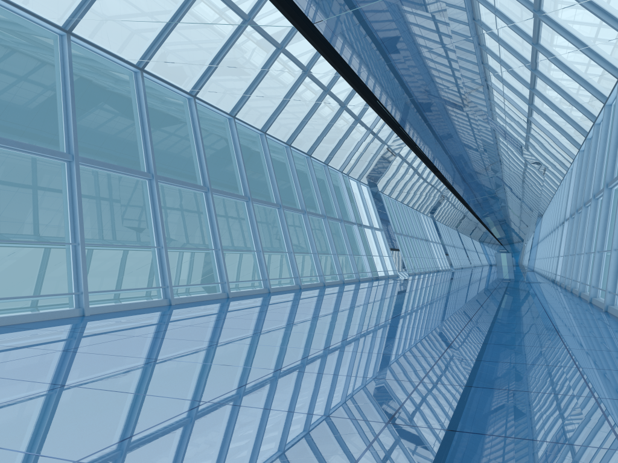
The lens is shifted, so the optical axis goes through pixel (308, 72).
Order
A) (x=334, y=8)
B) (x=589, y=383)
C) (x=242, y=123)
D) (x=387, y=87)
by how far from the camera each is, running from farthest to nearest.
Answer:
(x=242, y=123), (x=387, y=87), (x=334, y=8), (x=589, y=383)

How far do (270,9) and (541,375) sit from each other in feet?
14.4

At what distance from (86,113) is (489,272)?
1499 inches

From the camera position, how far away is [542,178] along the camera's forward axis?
22884 mm

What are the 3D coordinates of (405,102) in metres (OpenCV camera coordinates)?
(1.88, 0.59, 9.98)

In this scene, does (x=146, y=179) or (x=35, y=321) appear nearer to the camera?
(x=35, y=321)

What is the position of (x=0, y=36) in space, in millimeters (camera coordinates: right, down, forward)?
(-32246, -3769, 53479)

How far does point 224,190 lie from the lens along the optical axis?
38.3 metres

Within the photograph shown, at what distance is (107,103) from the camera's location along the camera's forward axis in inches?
1928

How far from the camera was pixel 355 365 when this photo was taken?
12.6 feet

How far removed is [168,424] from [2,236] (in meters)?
53.8

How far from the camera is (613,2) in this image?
7.47m

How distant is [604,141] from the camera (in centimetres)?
1255

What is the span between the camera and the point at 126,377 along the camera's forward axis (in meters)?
3.41

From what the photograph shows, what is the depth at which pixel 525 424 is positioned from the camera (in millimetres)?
2485

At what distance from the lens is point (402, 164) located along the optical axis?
55.2ft

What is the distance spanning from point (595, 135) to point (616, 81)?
3947mm

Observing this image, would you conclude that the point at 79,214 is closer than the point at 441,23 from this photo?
No

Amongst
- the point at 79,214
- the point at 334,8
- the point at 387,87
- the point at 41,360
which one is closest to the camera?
the point at 41,360

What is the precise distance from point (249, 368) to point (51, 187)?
165 feet

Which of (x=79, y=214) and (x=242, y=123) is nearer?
(x=79, y=214)

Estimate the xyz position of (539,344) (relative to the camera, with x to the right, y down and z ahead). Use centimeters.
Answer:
(220, 260, 488)

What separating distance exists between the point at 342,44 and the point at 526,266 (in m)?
35.6
